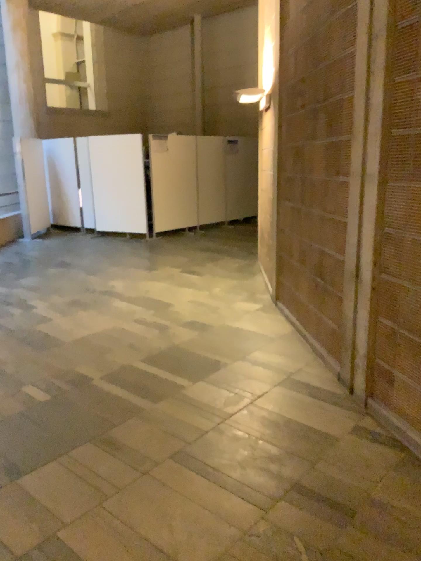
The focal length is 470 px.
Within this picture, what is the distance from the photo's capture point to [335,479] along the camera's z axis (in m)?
2.20

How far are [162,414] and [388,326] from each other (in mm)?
1392

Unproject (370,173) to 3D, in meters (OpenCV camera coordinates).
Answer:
(0.90, -0.57, 2.62)

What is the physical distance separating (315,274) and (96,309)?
7.31 ft

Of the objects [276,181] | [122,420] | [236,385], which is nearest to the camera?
[122,420]

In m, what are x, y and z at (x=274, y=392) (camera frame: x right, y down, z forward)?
(0.42, 0.76, 3.03)

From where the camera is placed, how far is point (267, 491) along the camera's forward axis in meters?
2.14

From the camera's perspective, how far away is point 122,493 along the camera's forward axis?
7.01 ft

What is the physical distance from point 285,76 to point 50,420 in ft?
11.4

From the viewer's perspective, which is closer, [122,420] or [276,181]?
[122,420]

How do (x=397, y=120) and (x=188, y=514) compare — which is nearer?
(x=188, y=514)

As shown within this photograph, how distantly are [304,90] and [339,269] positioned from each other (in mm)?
1559

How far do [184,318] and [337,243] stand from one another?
1.79 meters

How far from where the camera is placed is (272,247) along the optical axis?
16.3 ft

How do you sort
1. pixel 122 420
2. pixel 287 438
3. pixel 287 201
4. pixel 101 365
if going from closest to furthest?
1. pixel 287 438
2. pixel 122 420
3. pixel 101 365
4. pixel 287 201

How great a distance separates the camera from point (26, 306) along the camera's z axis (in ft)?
15.8

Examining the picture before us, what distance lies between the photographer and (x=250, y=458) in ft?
7.78

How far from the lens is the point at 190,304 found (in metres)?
4.77

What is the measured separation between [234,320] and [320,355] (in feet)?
3.33

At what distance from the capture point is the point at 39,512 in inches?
80.0

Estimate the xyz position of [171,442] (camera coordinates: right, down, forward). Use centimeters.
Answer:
(-21, 90, 251)

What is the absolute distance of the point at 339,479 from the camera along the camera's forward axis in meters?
2.20

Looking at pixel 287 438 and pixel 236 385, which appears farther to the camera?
pixel 236 385
